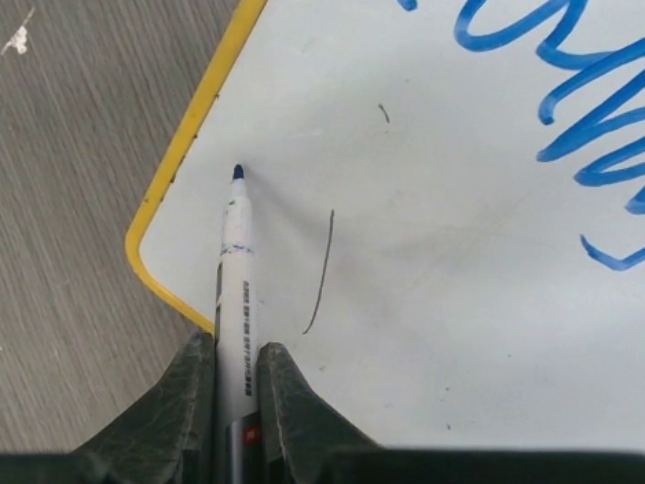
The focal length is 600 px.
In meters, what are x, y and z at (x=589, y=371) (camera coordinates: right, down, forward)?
(0.077, 0.038, 0.180)

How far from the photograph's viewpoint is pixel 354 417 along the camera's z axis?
23.3 centimetres

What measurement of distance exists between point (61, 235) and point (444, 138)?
16.6 centimetres

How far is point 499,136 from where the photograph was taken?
5.81 inches

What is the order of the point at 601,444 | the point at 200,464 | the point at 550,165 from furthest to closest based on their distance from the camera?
the point at 601,444 > the point at 550,165 > the point at 200,464

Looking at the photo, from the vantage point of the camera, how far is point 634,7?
124mm

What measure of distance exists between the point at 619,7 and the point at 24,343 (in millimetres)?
230

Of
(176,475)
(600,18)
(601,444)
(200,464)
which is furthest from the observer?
(601,444)

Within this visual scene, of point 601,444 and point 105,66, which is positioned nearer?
point 601,444

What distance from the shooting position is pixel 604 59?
13.1 cm

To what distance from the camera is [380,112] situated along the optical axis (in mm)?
154

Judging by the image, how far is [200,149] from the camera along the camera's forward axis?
0.583ft

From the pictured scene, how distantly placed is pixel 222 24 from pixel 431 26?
14.5 cm

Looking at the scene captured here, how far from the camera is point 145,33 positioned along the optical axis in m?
0.25

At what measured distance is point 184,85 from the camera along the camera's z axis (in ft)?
0.83

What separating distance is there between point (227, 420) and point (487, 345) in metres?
0.10

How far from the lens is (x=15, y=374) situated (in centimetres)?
23.3

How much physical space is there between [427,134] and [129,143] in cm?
14.4

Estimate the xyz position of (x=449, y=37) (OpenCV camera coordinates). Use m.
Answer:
(0.027, -0.045, 0.138)

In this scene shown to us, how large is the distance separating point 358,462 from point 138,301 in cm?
22.3

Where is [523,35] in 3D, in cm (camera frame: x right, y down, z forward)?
(4.2, -4.3, 13.4)

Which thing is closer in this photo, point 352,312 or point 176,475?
point 176,475

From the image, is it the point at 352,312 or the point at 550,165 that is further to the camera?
the point at 352,312
